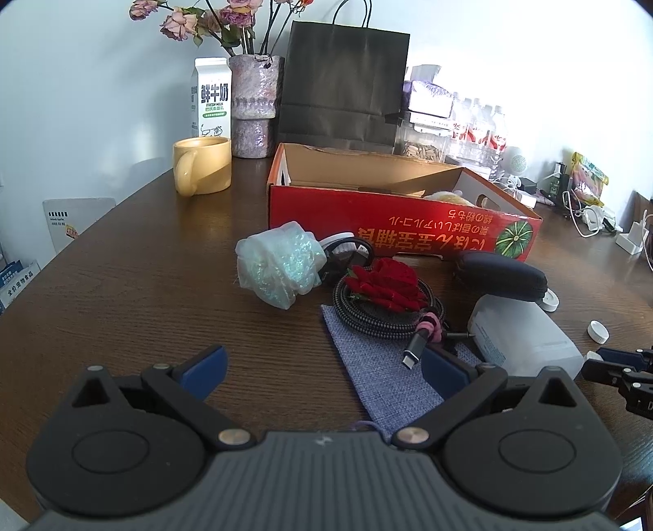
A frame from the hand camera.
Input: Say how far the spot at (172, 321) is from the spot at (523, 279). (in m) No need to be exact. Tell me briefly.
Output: A string stretched from the spot at (172, 321) to the spot at (523, 279) would measure 0.26 m.
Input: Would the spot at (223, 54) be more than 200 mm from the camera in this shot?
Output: yes
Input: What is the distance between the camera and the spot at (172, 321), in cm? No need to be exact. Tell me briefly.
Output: The spot at (172, 321) sits 21 cm from the camera.
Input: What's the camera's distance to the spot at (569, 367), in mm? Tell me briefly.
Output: Measured from the camera, the spot at (569, 367) is 150 mm away.
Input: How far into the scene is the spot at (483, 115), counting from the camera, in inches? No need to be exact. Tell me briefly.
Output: The spot at (483, 115) is at a depth of 25 in.
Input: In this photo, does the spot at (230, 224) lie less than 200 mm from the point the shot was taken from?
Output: no
